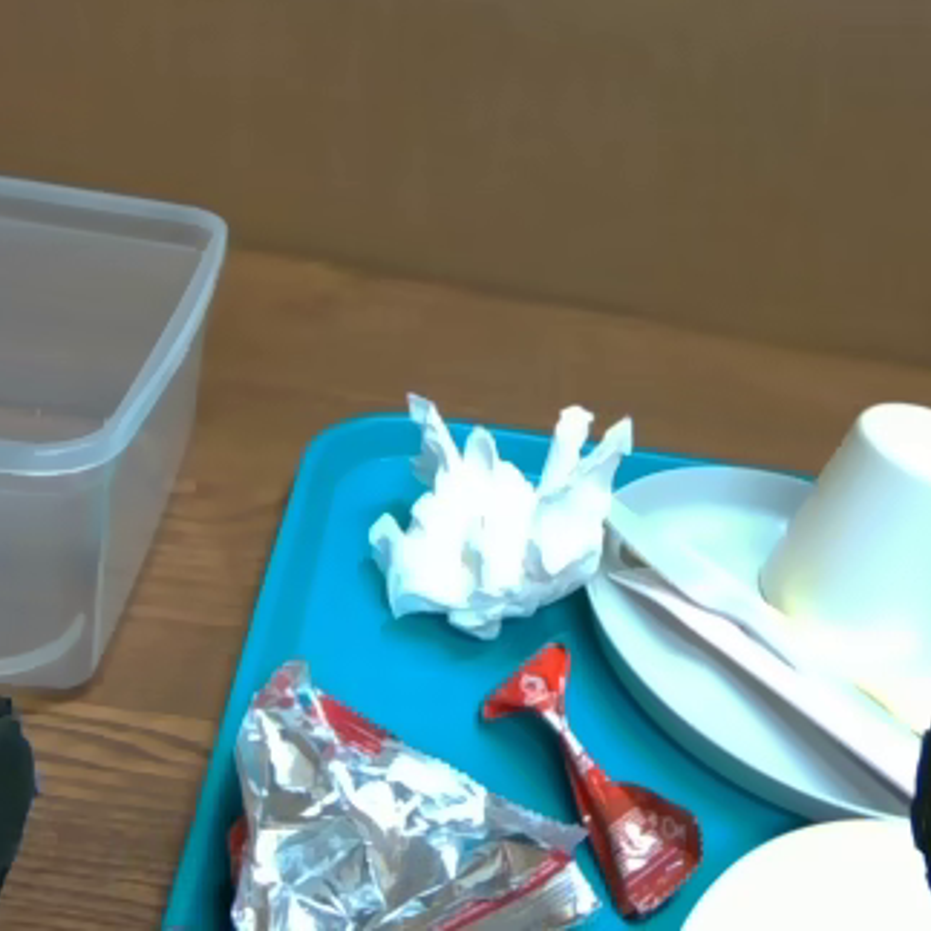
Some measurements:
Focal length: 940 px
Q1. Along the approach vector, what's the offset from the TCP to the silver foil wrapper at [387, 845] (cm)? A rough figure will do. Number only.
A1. 9

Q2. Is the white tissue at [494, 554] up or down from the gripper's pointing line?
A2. down

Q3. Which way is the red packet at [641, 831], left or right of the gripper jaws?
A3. right

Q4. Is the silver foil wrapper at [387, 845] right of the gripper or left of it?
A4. left

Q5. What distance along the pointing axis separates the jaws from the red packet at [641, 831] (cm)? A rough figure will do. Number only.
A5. 12

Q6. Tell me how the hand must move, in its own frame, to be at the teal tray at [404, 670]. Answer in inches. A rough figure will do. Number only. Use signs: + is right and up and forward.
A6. [-1, -6, 7]

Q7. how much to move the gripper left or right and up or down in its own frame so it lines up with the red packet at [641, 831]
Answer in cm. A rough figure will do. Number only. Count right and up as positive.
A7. [5, -15]

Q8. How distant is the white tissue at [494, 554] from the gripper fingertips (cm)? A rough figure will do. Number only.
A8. 23

